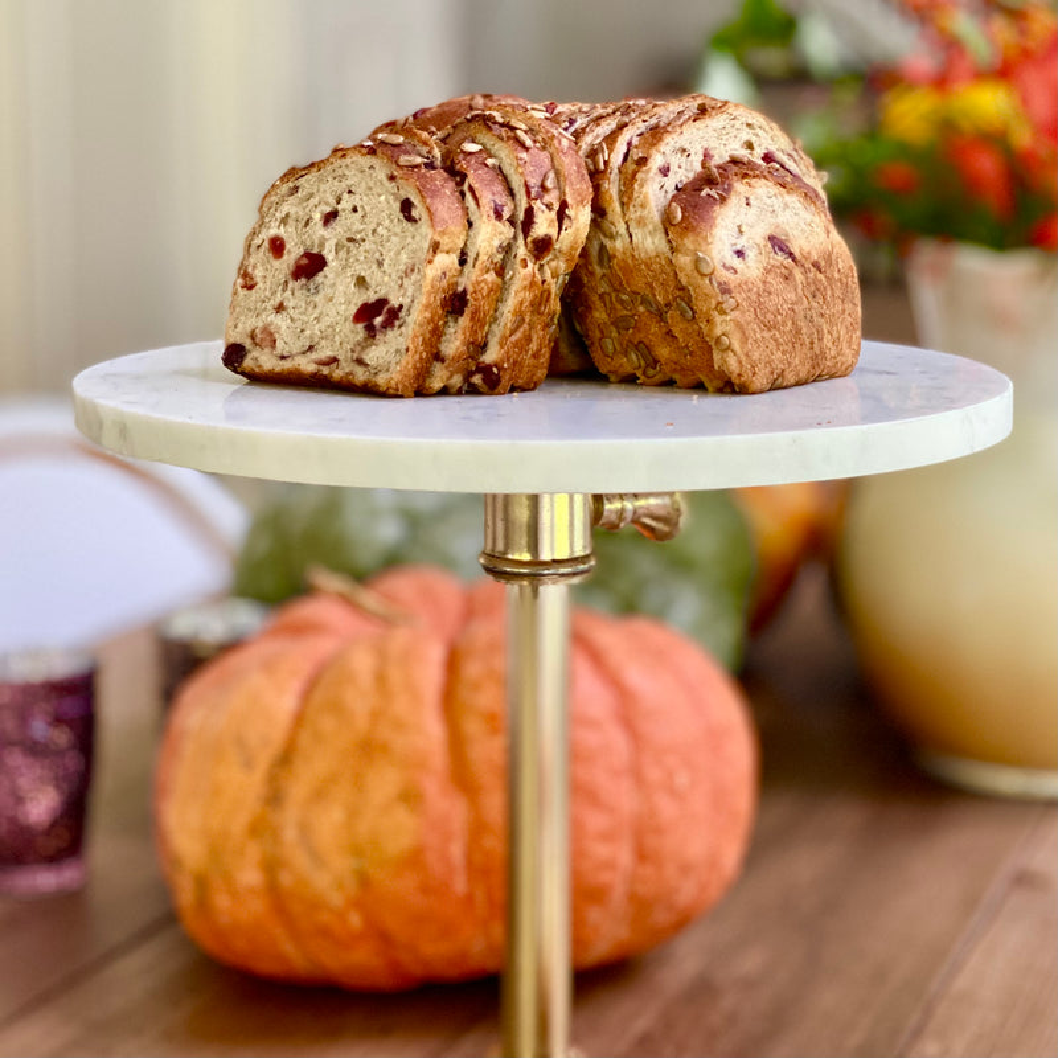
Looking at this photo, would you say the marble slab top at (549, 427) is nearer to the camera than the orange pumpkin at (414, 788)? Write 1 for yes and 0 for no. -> 1
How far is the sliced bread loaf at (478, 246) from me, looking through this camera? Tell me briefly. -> It's 0.807 m away.
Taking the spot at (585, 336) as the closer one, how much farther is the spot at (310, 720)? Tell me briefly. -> Looks like 0.175 m.
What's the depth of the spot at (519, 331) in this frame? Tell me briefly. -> Looks like 0.825 m.
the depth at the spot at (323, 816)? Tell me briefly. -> It's 1.021 m away.
